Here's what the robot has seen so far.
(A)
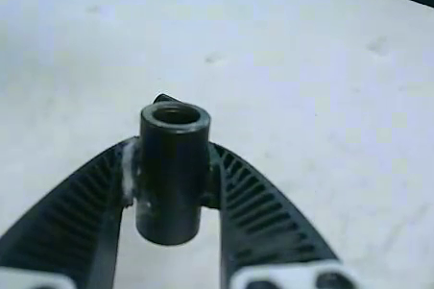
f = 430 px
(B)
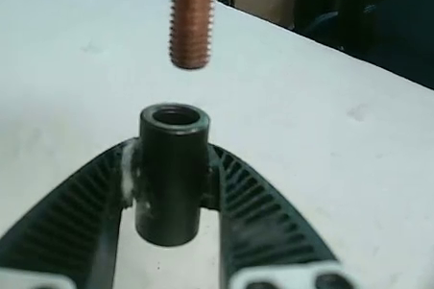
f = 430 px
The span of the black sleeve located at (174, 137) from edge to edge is 2 centimeters.
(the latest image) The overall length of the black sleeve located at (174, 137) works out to 4 centimeters.
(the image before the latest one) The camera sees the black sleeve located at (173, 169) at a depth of 12 centimeters.
